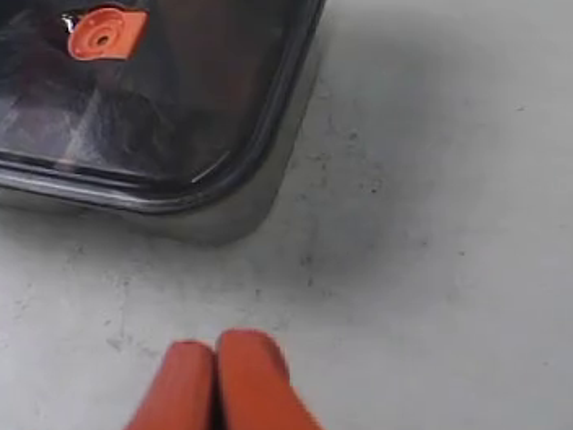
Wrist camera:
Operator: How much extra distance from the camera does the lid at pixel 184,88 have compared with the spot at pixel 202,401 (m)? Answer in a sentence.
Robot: The lid at pixel 184,88 sits deeper in the scene than the spot at pixel 202,401, by 0.216 m.
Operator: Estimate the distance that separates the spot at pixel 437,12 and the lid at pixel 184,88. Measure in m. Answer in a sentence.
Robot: The straight-line distance between the spot at pixel 437,12 and the lid at pixel 184,88 is 0.146 m.
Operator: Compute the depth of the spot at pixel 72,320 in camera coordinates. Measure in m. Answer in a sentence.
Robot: Measured from the camera, the spot at pixel 72,320 is 0.353 m away.
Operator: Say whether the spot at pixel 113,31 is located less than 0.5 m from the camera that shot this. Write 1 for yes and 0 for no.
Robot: 1
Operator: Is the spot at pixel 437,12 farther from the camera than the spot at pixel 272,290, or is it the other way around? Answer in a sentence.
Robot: Of the spot at pixel 437,12 and the spot at pixel 272,290, the camera is farther from the spot at pixel 437,12.
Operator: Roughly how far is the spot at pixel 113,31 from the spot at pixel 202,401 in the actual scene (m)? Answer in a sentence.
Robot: Taking depth into account, the spot at pixel 113,31 and the spot at pixel 202,401 are 0.266 m apart.
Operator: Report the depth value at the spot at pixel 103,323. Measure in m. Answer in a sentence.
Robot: The estimated depth of the spot at pixel 103,323 from the camera is 0.350 m.
